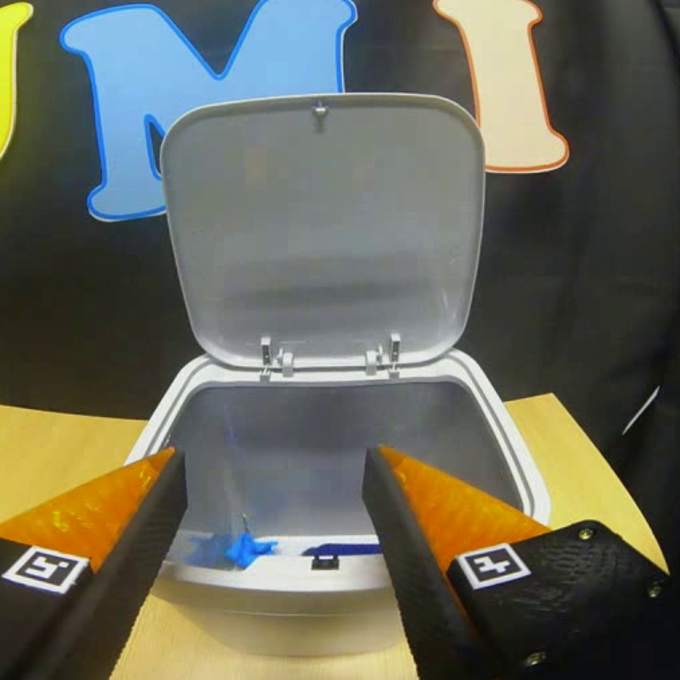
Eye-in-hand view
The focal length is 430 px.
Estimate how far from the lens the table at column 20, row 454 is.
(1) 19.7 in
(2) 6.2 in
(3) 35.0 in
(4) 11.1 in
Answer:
1
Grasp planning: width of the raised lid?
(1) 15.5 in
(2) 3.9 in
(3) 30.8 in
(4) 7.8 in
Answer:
4
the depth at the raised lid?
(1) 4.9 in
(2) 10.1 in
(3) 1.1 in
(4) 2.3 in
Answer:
2
